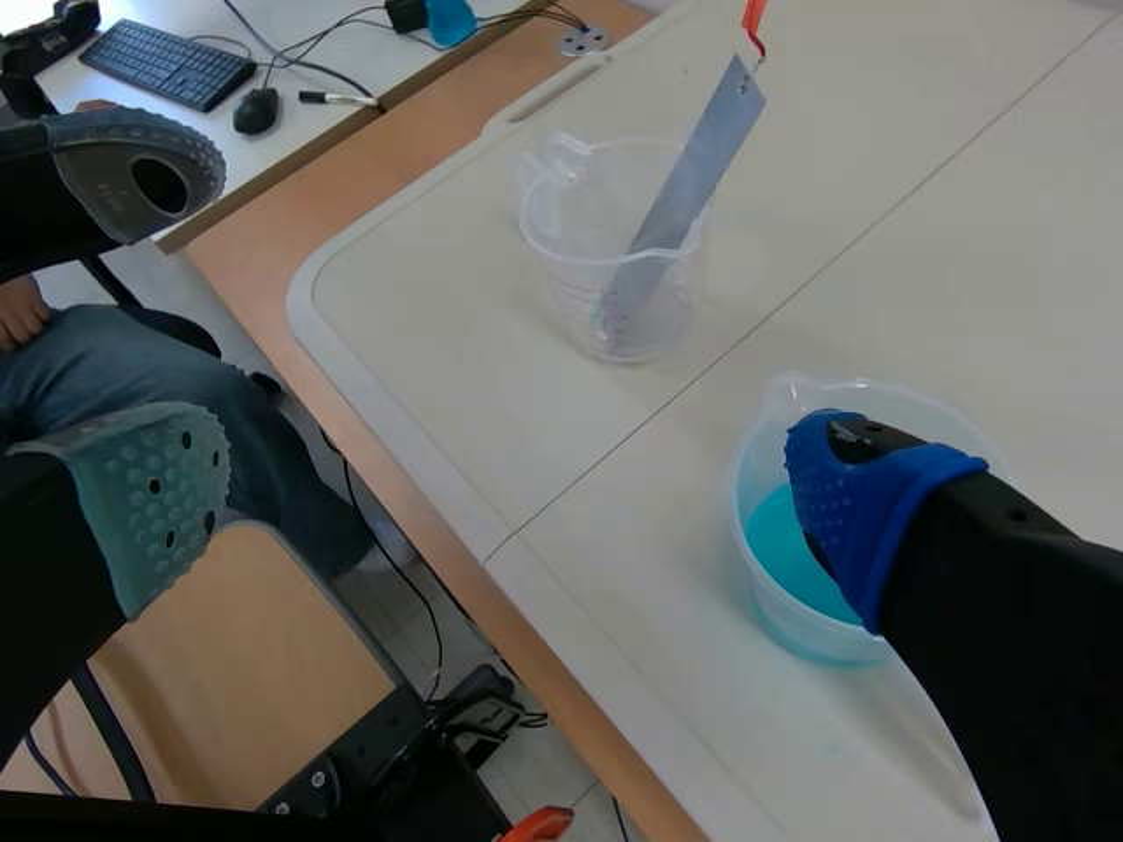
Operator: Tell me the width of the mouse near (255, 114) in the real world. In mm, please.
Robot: 61 millimetres
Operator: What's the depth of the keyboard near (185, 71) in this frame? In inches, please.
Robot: 43.0 inches
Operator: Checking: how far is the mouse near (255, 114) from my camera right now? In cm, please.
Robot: 96.7 centimetres
